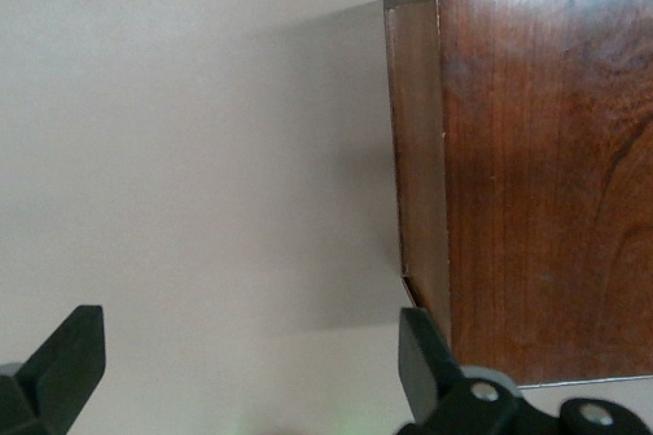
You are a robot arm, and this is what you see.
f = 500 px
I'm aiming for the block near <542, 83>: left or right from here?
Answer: From what I can see, right.
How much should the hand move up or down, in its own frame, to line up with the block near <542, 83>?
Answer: It's 89 millimeters up.
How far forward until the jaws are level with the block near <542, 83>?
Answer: Roughly 218 millimeters ahead of the tips.
